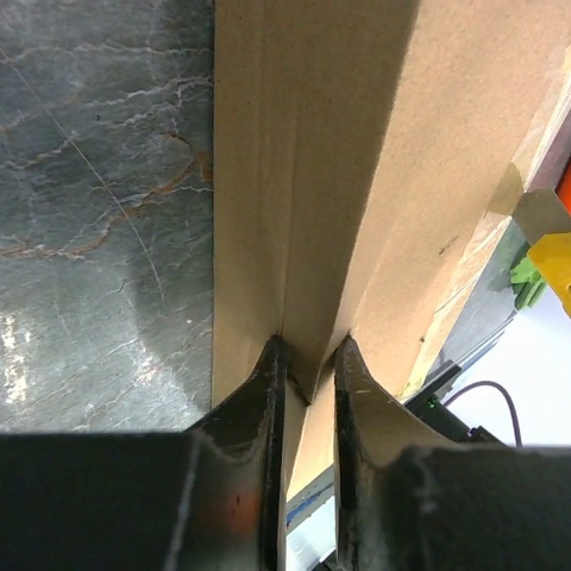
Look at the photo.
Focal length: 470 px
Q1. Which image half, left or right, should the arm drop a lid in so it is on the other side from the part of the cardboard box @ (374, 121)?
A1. Left.

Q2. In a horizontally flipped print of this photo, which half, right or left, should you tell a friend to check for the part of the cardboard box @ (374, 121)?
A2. Left.

